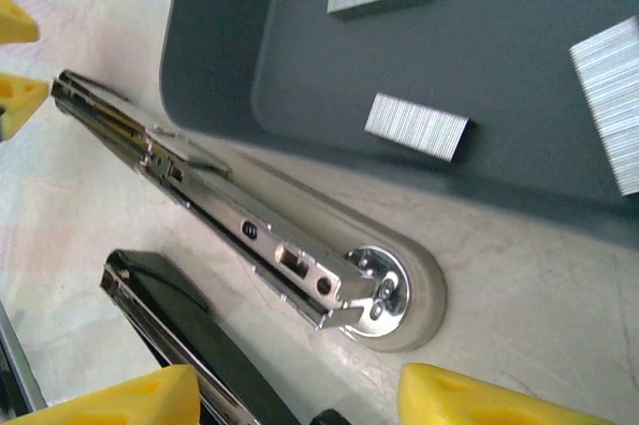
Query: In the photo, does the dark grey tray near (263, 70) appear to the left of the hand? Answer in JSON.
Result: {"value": true}
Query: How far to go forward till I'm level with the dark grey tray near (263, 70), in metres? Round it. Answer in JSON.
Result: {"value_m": 0.12}
